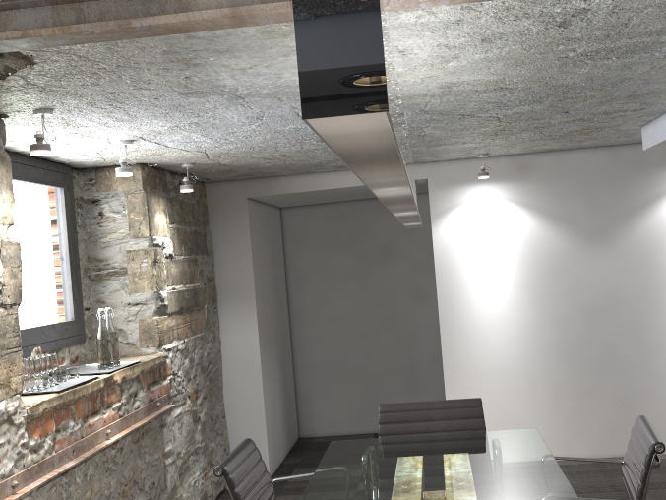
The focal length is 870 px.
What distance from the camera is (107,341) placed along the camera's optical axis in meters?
4.28

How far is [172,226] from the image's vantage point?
17.6ft

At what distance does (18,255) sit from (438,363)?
15.6 feet

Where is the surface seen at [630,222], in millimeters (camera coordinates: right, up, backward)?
(2047, 186, -5960)

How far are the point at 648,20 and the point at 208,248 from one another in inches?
160

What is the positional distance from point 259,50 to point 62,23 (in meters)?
0.72

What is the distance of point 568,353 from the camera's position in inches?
236

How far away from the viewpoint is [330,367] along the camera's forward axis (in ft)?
24.8

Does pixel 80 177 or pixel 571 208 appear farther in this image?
pixel 571 208

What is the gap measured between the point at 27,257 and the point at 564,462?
12.4 feet

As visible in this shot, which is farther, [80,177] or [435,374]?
[435,374]

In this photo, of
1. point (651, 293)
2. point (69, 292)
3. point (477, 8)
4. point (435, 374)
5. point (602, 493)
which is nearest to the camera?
point (477, 8)

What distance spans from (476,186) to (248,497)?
11.5ft

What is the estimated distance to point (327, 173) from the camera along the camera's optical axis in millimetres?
6199

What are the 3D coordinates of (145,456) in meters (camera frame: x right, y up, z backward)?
(-0.97, -1.07, -4.55)

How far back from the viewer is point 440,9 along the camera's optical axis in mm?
2303

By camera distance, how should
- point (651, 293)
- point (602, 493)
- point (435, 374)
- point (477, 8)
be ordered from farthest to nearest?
point (435, 374) → point (651, 293) → point (602, 493) → point (477, 8)

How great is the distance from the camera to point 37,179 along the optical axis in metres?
4.39

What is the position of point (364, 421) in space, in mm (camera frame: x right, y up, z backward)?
(274, -1486, -7530)

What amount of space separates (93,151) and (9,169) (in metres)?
1.05

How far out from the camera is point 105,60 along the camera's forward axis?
2.59 meters

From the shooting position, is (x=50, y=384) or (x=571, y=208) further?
(x=571, y=208)

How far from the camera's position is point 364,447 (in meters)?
3.71
